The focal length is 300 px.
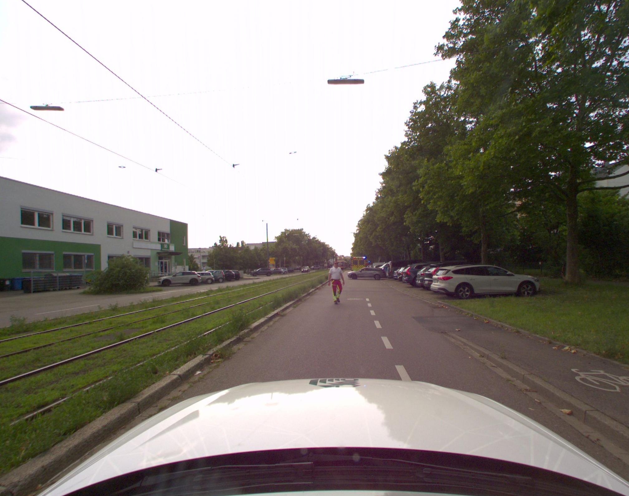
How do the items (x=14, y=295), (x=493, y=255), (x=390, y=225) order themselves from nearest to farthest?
1. (x=14, y=295)
2. (x=390, y=225)
3. (x=493, y=255)

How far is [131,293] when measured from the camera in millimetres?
23197

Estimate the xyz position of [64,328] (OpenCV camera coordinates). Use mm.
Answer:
(-6740, 2185, 8478)

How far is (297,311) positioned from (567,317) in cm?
720

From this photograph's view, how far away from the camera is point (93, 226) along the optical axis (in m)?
34.7

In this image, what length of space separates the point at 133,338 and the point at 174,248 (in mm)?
46300

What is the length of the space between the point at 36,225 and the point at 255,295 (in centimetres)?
2555

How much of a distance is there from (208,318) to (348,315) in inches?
169

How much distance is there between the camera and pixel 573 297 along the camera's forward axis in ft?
33.8

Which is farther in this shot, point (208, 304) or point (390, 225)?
point (390, 225)

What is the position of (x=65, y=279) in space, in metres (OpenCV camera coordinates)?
(-20.68, 2.66, 26.33)

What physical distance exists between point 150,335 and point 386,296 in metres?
10.8

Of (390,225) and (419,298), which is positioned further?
(390,225)

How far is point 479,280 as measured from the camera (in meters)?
12.6

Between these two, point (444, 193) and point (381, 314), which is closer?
point (381, 314)

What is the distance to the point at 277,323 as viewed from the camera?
25.9 feet

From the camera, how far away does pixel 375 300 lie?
511 inches

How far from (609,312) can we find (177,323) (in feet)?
36.4

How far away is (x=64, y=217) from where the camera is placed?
31679 millimetres

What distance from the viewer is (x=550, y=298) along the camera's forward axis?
10048 mm

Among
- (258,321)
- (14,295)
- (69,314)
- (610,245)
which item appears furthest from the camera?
(14,295)

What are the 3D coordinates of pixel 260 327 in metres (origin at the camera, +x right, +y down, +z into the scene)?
(-1.33, 1.96, 7.52)

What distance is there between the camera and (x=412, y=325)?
7.58 meters
